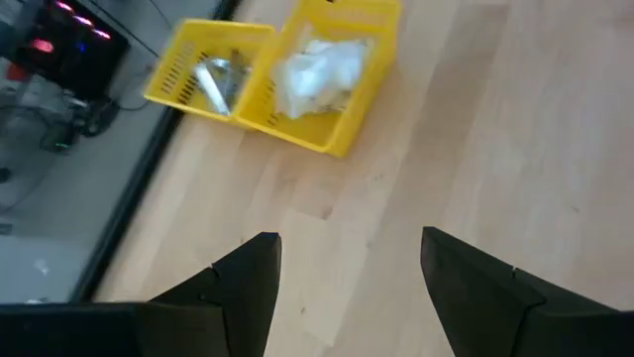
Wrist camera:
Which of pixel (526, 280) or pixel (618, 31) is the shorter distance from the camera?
pixel (526, 280)
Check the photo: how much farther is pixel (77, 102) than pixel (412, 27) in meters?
1.737 m
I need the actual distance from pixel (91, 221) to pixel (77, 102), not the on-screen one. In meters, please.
0.859 m
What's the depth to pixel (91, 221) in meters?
1.757 m
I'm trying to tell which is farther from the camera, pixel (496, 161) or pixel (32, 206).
pixel (32, 206)
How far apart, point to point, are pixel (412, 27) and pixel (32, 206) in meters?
2.606 m
